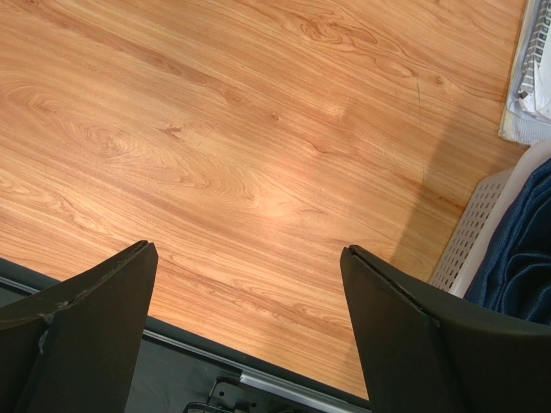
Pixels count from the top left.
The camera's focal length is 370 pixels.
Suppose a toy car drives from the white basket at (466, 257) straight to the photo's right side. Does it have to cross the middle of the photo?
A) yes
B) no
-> B) no
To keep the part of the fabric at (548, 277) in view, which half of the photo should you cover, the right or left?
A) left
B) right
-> A) left
